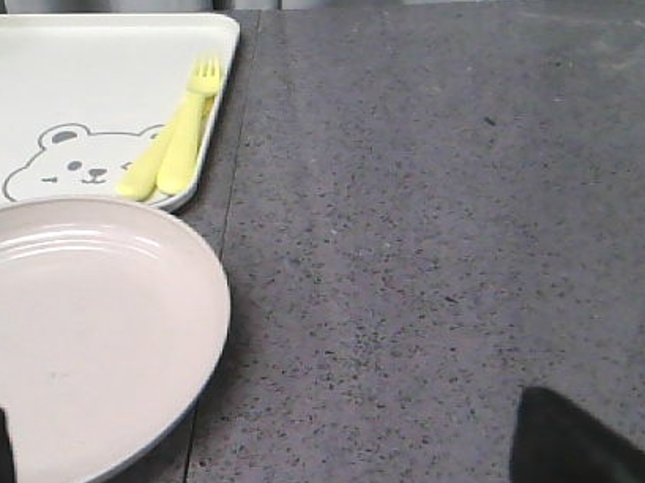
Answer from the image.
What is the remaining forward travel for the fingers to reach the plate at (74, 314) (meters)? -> 0.270 meters
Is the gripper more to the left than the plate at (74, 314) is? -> no
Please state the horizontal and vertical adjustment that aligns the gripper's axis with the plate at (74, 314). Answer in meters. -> 0.101 meters left, then 0.108 meters down
